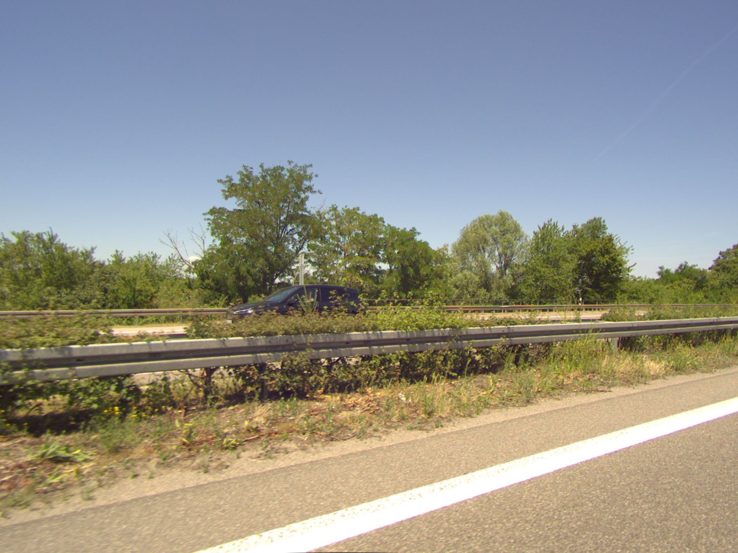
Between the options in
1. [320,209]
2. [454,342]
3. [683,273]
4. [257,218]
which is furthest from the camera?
[683,273]

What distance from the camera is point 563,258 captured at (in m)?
54.2

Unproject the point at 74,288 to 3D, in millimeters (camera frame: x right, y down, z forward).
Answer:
(-15037, 584, 22464)

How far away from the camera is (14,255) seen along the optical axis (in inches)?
887

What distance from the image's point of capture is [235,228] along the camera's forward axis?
92.8 feet

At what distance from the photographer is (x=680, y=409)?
5756mm

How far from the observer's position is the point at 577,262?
177ft

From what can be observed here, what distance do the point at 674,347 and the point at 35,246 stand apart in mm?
27923

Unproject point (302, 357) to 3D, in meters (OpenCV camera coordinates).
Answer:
(-0.79, 0.92, 5.36)

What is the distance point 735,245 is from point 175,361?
335 ft

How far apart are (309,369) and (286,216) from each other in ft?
93.6

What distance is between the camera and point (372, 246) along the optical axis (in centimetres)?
3609

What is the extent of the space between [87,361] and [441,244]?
33.3 m

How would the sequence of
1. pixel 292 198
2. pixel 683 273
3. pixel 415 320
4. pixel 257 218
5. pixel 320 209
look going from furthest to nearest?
pixel 683 273, pixel 320 209, pixel 292 198, pixel 257 218, pixel 415 320

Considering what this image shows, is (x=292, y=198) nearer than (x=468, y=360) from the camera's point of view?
No

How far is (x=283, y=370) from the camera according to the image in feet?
17.5

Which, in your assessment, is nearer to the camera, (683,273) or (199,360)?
(199,360)

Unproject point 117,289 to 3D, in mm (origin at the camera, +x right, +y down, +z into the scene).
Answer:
(-12803, 614, 22513)

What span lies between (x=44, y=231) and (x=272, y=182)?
14117mm

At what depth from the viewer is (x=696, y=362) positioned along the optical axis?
938cm

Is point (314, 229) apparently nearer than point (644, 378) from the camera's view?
No

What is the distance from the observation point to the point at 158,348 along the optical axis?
178 inches

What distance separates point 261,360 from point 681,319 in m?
10.5
